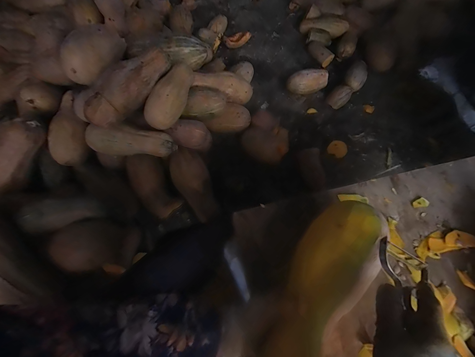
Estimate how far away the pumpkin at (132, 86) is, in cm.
71.8
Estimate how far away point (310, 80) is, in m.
1.087
